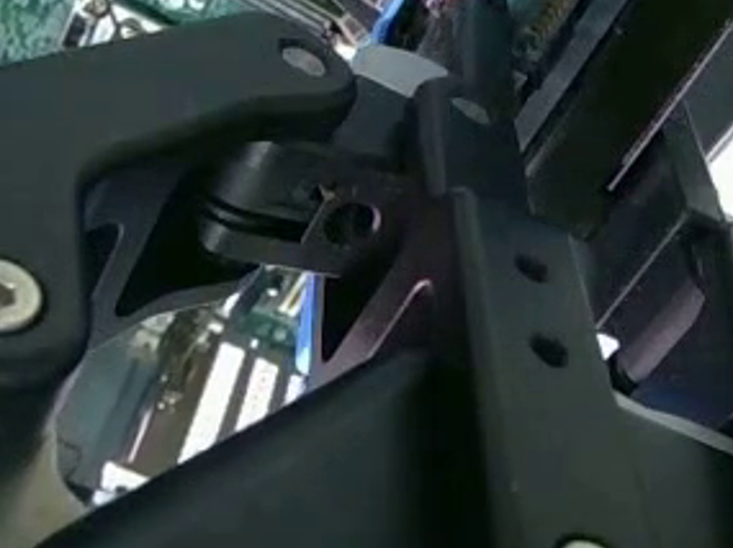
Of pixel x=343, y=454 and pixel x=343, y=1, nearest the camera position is pixel x=343, y=454.
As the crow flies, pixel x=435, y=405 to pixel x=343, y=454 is 1cm.
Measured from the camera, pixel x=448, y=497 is 8cm away.
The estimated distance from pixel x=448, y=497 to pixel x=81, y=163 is 4cm.
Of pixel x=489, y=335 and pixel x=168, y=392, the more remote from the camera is pixel x=168, y=392.
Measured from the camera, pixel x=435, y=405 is 8cm away.
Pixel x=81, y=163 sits 8cm from the camera.
